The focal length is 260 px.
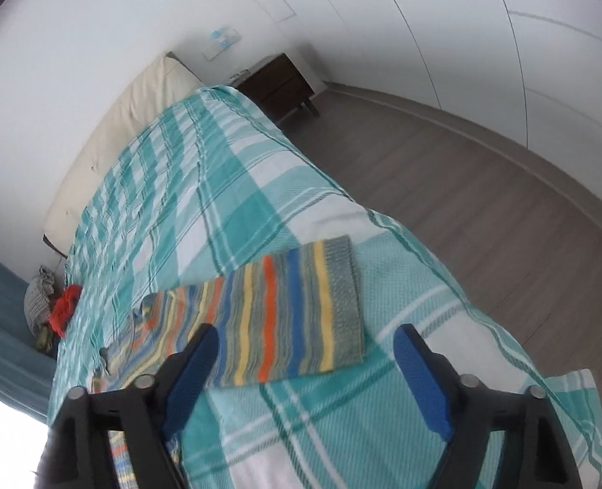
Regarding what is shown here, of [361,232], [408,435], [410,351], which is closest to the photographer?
[410,351]

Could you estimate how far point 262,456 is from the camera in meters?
0.156

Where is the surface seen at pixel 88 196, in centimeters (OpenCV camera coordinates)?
(-139.0, -33.2, 128.7)

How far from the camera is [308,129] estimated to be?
141.4 centimetres

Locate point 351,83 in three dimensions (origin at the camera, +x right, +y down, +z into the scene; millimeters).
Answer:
(285, -926, 1285)

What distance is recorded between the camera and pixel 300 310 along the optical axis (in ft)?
0.678

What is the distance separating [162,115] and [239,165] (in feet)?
4.012

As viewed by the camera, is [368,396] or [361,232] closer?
[368,396]

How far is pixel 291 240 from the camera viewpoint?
0.248 metres

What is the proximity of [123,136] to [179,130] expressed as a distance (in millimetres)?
493

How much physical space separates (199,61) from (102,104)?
0.695m

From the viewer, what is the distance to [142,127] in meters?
1.244

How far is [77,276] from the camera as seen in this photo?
4.089 feet

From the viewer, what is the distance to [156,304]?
358 mm

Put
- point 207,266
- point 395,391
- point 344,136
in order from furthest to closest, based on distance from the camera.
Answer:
point 344,136 > point 207,266 > point 395,391

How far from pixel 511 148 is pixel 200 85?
61.92 inches

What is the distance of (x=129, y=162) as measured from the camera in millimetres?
1182

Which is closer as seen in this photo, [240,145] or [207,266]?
[207,266]

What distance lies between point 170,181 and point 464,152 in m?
0.986

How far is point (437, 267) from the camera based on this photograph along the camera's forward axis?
18.9 centimetres

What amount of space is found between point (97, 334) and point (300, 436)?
0.648 metres

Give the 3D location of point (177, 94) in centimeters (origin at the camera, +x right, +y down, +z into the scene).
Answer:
(-72.0, -88.3, 123.4)

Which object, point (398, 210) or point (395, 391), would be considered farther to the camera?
point (398, 210)
